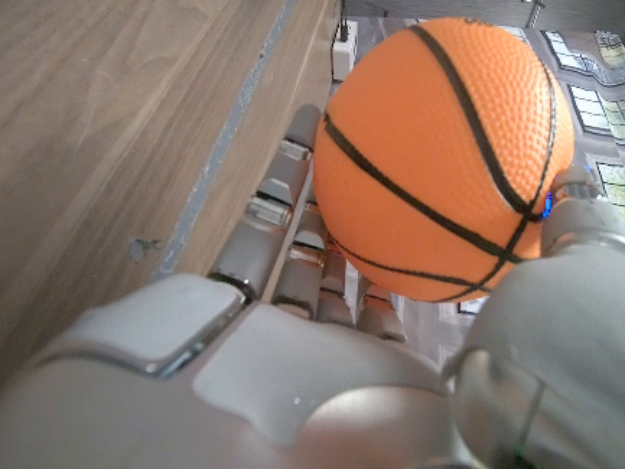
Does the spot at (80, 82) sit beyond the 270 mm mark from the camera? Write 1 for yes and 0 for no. 0
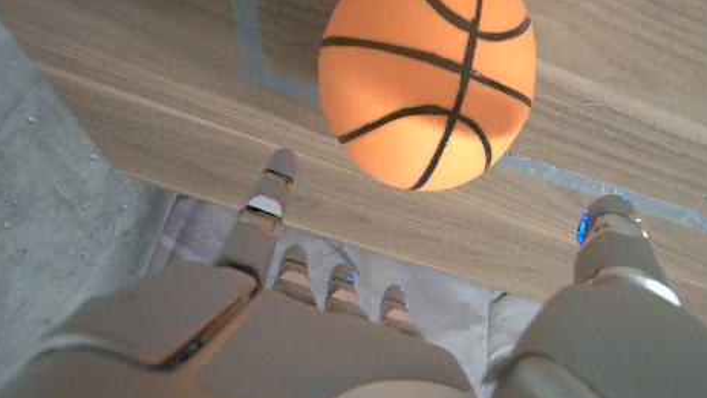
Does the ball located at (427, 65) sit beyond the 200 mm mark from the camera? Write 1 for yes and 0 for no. 0
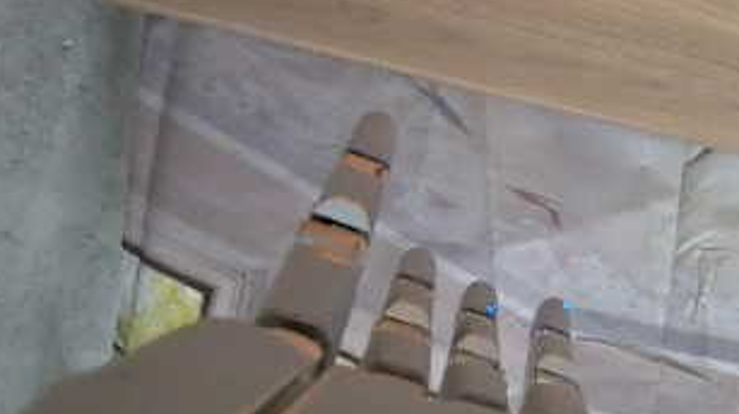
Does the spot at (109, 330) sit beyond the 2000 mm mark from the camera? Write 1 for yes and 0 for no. 0
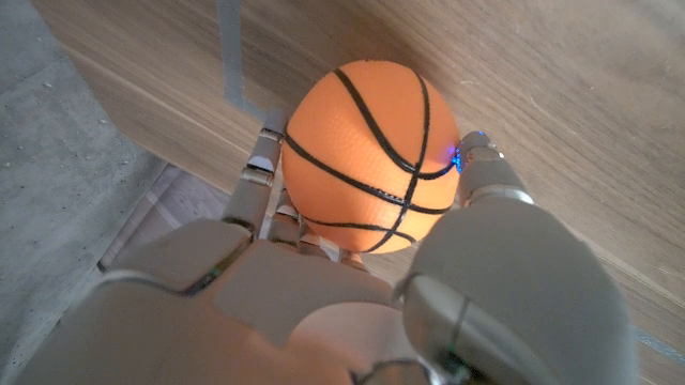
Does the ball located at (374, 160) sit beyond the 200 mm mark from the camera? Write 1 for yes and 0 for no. 0
